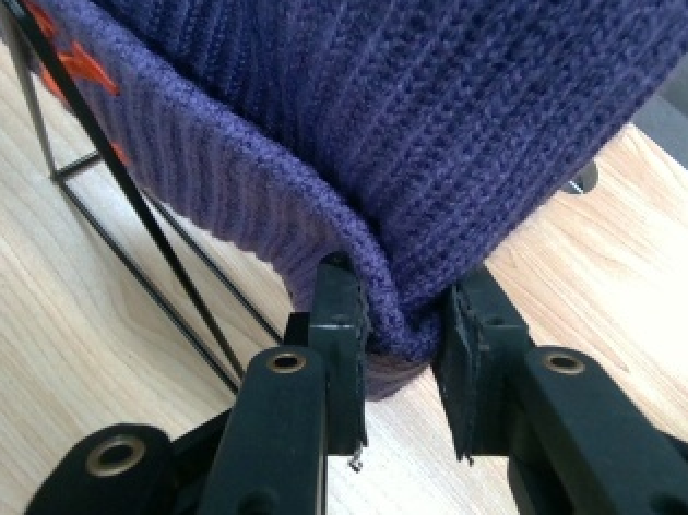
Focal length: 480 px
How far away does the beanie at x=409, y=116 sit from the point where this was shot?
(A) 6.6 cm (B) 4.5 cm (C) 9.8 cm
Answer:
(A)
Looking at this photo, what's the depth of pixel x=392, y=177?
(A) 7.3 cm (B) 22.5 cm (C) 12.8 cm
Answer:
(A)
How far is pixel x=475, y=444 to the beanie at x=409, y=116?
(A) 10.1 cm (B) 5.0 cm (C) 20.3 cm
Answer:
(B)
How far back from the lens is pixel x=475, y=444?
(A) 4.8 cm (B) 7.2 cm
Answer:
(B)
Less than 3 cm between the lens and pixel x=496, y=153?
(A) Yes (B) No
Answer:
(B)
